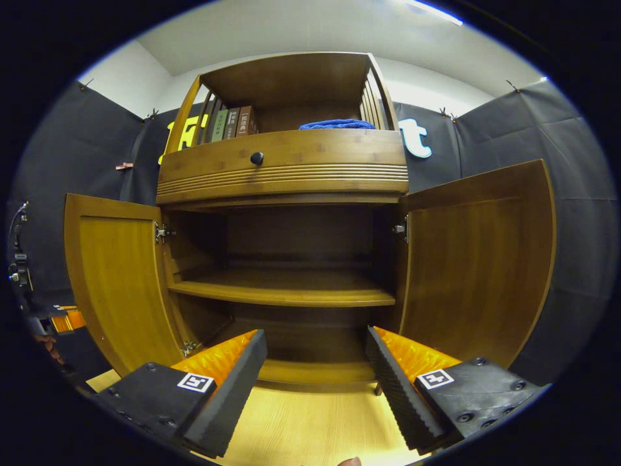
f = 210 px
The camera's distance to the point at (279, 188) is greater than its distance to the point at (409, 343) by 0.266 m.
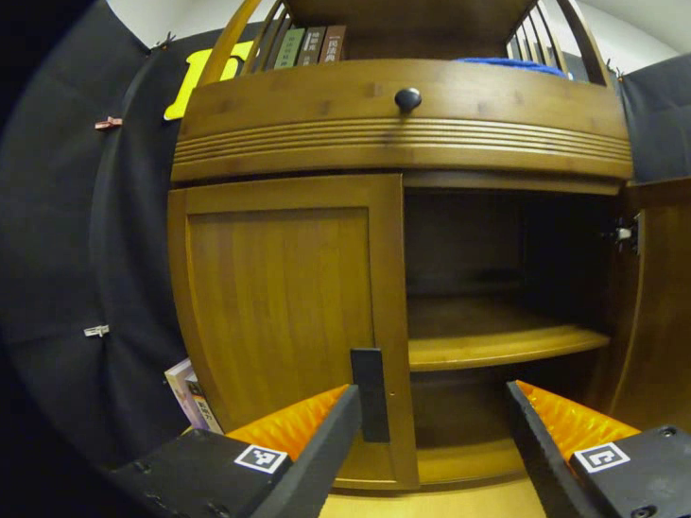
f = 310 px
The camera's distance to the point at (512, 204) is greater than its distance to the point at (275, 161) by 0.315 m.
